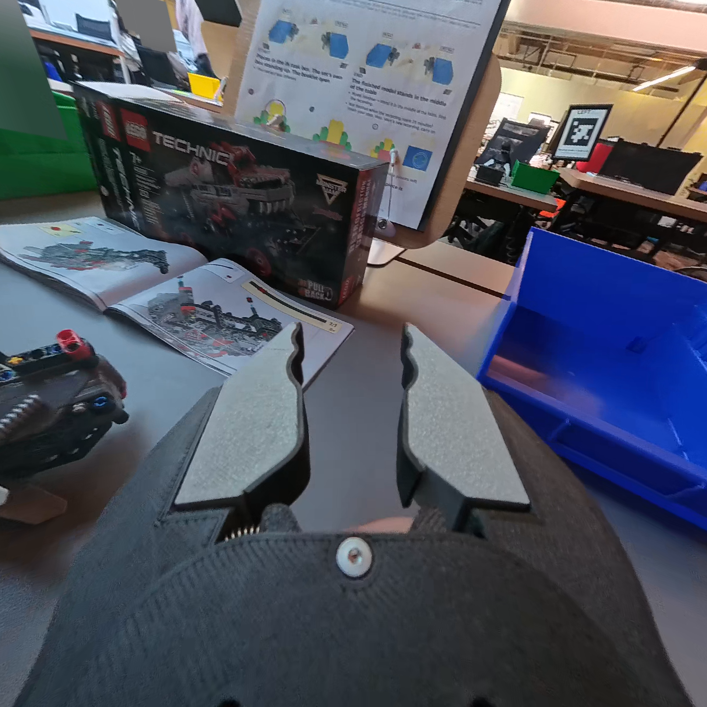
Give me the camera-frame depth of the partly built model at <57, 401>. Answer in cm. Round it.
14cm

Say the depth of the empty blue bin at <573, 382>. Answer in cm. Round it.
32cm

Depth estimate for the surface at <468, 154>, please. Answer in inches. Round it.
14in

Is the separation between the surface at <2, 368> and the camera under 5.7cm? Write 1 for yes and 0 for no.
0

